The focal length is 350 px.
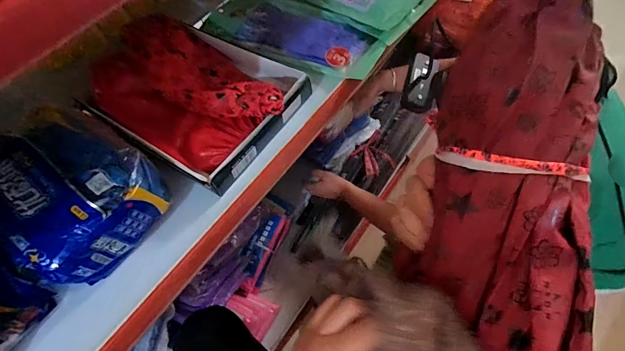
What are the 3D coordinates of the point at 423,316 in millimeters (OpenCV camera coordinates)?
(71, 89, 218)

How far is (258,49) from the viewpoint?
0.708 meters

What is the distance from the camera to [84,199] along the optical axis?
0.436m

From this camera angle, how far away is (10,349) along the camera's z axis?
44.8cm

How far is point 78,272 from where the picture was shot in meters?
0.450

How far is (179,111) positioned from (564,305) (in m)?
0.581

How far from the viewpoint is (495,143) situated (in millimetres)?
231

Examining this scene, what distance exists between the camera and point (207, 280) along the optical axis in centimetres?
78.9

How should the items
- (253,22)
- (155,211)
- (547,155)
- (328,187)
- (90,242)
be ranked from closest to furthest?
(547,155) < (90,242) < (155,211) < (253,22) < (328,187)

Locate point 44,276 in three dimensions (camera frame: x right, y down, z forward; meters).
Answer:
(-0.310, 0.118, 0.431)

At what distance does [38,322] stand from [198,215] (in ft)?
0.749

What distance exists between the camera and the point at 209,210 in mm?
538

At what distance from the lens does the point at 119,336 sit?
1.461 feet

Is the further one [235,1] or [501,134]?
[235,1]

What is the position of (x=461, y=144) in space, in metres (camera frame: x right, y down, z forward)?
(0.111, -0.023, 0.255)

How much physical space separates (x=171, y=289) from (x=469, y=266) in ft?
1.298

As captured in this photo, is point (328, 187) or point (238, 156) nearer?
point (238, 156)

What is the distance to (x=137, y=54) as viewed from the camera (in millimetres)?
630

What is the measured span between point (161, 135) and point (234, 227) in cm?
21.7

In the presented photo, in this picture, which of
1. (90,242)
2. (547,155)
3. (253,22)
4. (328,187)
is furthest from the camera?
(328,187)

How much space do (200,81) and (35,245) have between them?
0.335 metres

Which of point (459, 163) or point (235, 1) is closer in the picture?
point (459, 163)

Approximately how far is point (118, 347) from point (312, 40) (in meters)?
0.578
